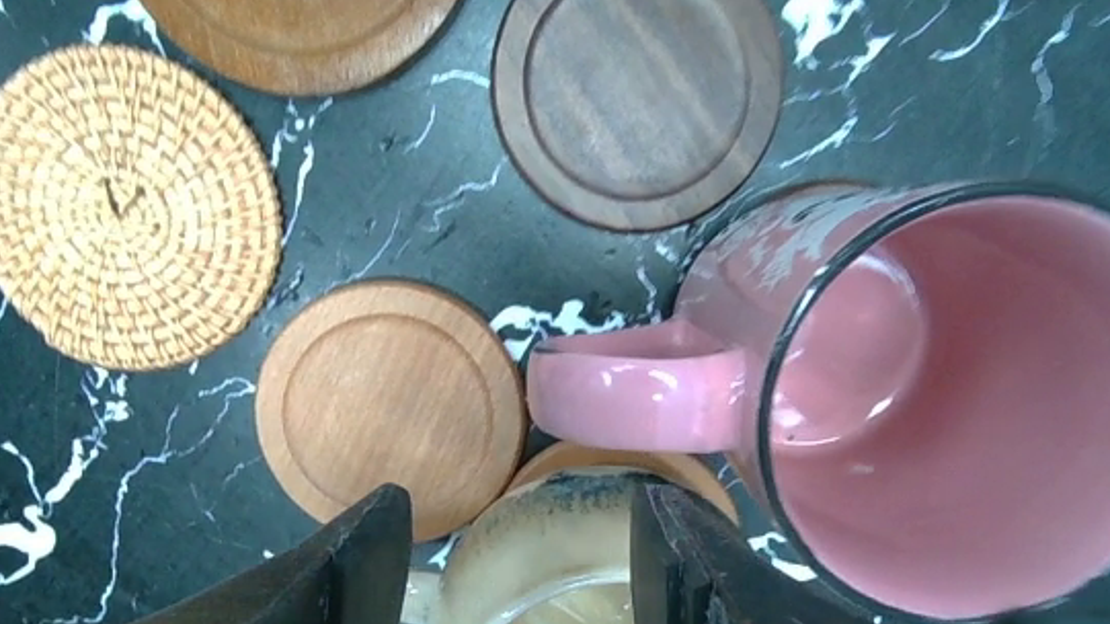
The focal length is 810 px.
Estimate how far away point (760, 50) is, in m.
0.24
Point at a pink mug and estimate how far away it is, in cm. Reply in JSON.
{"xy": [953, 378], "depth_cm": 23.3}
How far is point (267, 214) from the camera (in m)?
0.25
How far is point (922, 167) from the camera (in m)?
0.26
